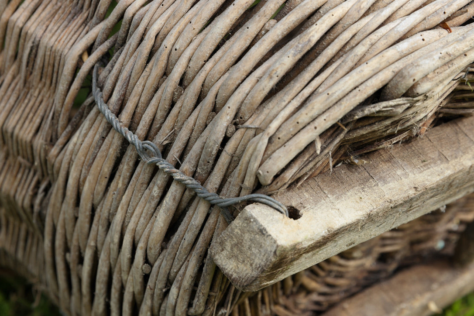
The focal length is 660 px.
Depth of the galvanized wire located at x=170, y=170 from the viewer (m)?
Its depth is about 0.368 m.
